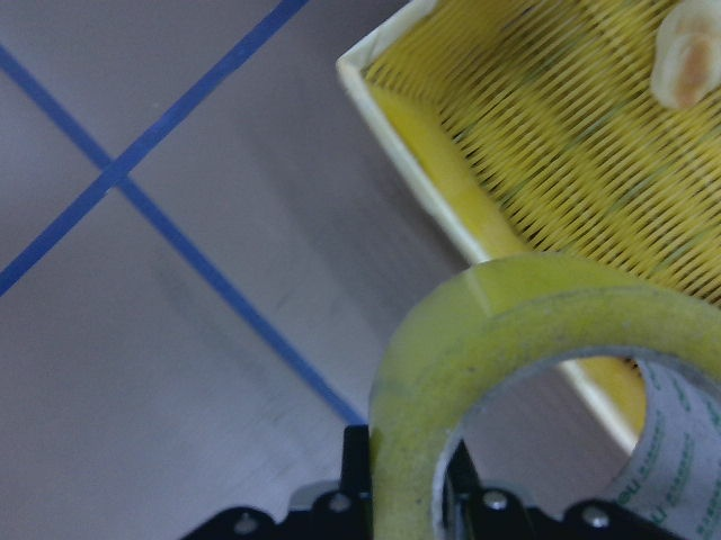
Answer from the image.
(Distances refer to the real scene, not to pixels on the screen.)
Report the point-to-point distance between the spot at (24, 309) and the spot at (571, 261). 30.3 centimeters
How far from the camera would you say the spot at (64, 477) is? 31.5 centimeters
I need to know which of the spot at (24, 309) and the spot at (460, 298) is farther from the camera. the spot at (24, 309)
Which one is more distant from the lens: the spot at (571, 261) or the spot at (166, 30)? the spot at (166, 30)
